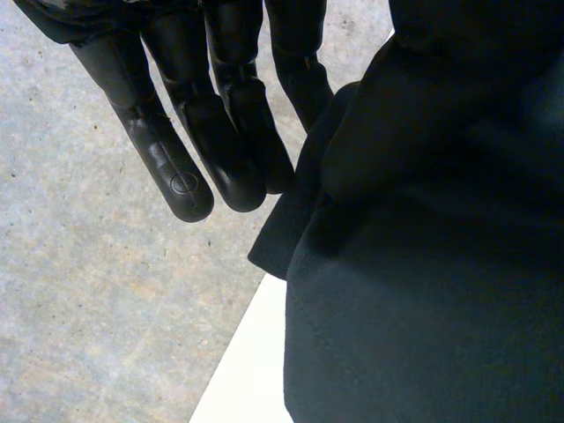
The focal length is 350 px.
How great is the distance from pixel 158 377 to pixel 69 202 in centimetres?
28.5

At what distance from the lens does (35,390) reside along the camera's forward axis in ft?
1.552

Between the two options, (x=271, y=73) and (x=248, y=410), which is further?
(x=271, y=73)

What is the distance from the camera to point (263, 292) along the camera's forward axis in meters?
0.502

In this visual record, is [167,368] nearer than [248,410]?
No

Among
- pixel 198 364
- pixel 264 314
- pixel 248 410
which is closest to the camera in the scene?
pixel 248 410

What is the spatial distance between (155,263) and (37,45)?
13.25 inches

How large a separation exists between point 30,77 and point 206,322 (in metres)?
0.419

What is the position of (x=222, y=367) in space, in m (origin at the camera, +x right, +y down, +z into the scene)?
(-0.088, 0.225, 0.503)

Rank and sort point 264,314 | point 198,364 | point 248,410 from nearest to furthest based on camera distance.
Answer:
point 248,410 → point 264,314 → point 198,364

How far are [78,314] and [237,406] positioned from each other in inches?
10.60

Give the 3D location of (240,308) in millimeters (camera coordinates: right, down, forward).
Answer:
(-66, 147, 537)

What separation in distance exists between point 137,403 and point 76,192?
31.9 cm

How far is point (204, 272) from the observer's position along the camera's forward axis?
1.715 feet

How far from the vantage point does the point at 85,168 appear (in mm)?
480

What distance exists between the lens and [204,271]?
52.3 cm

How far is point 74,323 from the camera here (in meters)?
0.482

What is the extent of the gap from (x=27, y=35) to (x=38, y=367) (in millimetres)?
451

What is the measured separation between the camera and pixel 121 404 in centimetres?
49.9

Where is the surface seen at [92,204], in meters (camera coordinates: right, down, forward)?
(-0.267, -0.013, 0.484)

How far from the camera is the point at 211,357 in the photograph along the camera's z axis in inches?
20.78

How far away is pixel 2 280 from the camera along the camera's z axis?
0.460m
